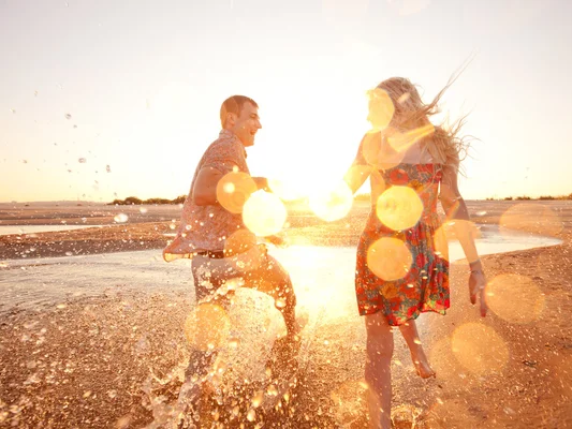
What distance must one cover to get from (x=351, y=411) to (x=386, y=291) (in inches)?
34.8

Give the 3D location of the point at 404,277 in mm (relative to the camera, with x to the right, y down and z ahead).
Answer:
(669, 355, 2255)

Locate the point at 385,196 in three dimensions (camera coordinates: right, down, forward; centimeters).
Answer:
(59, -10, 236)

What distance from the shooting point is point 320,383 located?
2938 mm

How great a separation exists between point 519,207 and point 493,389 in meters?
37.2

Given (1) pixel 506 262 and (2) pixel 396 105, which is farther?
(1) pixel 506 262

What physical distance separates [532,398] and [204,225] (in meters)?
2.42

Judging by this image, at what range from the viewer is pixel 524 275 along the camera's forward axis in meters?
6.23

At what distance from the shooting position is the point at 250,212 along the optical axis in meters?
2.78

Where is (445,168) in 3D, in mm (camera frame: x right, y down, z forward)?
(1007, -287, 2500)

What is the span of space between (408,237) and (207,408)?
65.5 inches

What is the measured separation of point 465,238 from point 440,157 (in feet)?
1.69

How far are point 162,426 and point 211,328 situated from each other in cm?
62

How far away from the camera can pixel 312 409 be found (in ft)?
8.49

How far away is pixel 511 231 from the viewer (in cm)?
1459

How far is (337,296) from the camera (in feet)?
18.1

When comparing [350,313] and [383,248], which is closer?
[383,248]

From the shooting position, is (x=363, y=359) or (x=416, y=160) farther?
(x=363, y=359)

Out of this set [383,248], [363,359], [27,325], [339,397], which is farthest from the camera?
[27,325]

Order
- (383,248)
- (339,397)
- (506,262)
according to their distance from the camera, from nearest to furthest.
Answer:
(383,248) < (339,397) < (506,262)

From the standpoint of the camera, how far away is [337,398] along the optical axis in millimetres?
2720

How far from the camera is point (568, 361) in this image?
305cm

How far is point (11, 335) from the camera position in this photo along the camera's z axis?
4006 millimetres
